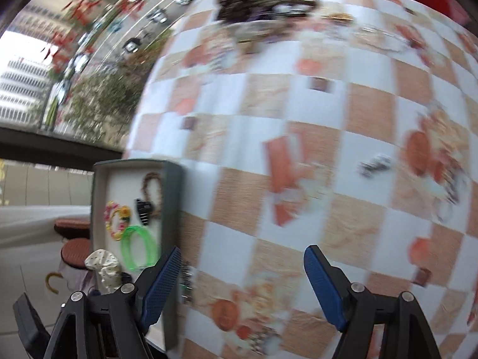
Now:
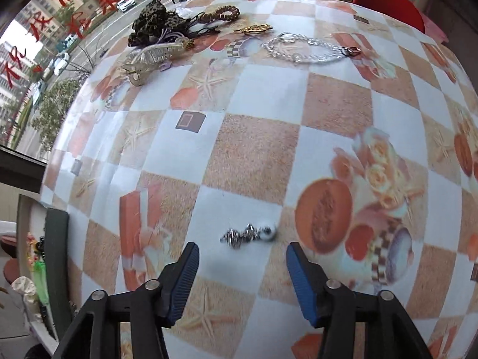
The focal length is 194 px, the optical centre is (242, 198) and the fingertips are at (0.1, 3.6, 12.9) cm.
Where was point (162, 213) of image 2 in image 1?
[313, 151]
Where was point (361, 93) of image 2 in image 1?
[425, 75]
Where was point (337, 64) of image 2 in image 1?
[407, 53]
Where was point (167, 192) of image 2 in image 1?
[315, 136]
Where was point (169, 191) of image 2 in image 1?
[316, 135]
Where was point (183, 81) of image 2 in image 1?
[297, 53]
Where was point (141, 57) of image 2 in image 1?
[247, 29]
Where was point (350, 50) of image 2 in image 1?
[411, 41]
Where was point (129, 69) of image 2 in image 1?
[241, 37]
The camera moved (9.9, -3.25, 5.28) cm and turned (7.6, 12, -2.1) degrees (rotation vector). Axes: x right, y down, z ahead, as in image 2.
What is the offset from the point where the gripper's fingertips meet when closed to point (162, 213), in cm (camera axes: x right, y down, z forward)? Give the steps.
Match in image 1: (313, 151)
Lens distortion: too large to triangulate
Estimated depth: about 15.0 cm
Right of the camera: about -6.5 cm
Down from the camera: about 1.3 cm
Offset = (right, down, depth) - fingertips = (-6.5, 1.3, 15.0) - (0.1, 3.6, 12.9) = (-6.6, -2.3, 2.1) cm
Would the fingertips close on that exact spot? no
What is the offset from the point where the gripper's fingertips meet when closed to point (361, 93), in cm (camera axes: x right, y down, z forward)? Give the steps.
Match in image 1: (425, 75)
Lens distortion: too large to triangulate
Estimated depth: about 13.6 cm
Right of the camera: about 11.2 cm
Down from the camera: about -9.7 cm
Offset = (right, down, depth) - fingertips = (11.2, -9.7, 13.6) - (0.1, 3.6, 12.9) = (11.1, -13.3, 0.7) cm
Would the fingertips close on that exact spot? no
